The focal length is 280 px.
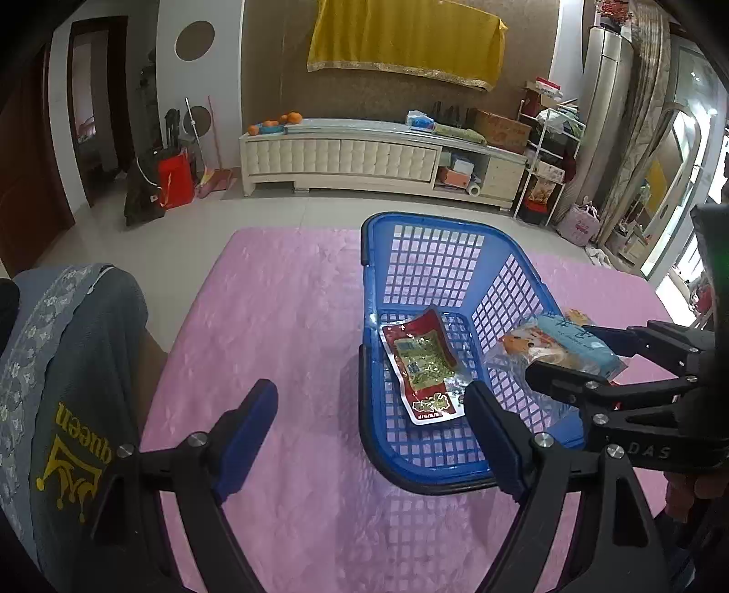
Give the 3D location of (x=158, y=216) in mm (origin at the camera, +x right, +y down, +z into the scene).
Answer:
(-1294, -548, 1290)

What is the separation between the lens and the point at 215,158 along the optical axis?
1.530 m

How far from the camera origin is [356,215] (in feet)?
4.552

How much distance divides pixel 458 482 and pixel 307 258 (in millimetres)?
378

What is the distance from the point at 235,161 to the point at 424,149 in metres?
1.273

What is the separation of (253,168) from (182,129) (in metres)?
0.728

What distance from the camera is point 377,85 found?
1337 mm

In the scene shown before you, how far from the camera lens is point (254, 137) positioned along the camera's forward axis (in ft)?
4.023

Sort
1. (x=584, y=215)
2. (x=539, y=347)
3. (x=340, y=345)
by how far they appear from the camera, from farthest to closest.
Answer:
1. (x=584, y=215)
2. (x=340, y=345)
3. (x=539, y=347)

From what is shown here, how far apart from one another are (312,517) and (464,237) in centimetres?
32.8

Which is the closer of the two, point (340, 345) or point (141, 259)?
point (340, 345)

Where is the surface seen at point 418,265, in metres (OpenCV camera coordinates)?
(0.059, -0.048, 0.329)

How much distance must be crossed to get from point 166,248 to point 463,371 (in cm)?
143.6

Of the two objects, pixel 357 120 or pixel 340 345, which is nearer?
pixel 340 345

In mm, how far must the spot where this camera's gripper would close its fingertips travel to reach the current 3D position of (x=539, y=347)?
114

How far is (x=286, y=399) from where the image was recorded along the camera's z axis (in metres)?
0.266

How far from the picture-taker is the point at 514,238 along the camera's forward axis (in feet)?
4.756

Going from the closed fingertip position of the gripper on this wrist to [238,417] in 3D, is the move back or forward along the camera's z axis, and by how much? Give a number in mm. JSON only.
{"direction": "back", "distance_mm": 52}

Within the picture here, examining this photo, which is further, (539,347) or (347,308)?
(347,308)

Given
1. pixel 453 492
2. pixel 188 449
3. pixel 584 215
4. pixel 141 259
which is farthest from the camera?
pixel 584 215

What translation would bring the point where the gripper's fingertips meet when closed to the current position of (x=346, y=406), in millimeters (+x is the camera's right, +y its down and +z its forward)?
(-22, 67, 139)

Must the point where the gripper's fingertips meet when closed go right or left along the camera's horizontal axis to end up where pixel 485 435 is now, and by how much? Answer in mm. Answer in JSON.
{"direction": "right", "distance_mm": 40}

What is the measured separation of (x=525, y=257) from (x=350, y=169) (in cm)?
139.7

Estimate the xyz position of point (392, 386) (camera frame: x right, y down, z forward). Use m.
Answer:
(0.025, 0.086, 0.290)

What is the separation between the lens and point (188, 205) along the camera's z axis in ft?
4.616

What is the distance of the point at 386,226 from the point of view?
29.0 centimetres

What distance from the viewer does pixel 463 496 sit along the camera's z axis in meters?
0.209
